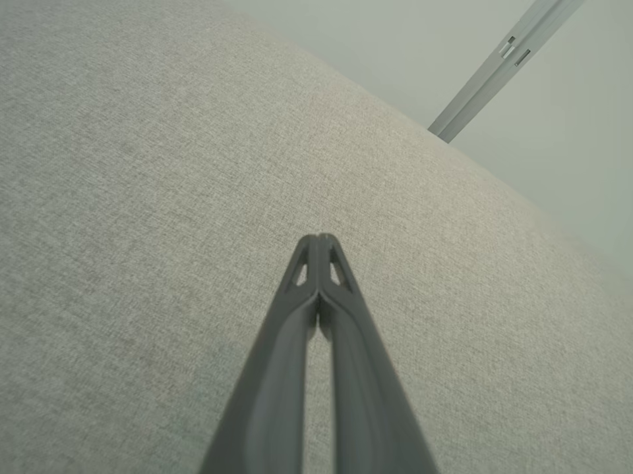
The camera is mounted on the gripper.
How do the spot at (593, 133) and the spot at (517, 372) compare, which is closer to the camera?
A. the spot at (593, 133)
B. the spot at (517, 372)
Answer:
B. the spot at (517, 372)
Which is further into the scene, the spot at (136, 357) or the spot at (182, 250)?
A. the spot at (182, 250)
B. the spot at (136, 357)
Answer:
A. the spot at (182, 250)
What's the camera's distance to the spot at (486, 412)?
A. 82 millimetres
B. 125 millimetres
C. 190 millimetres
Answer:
C. 190 millimetres
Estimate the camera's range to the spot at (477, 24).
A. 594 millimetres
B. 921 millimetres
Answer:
A. 594 millimetres
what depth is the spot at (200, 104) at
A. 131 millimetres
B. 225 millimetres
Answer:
B. 225 millimetres
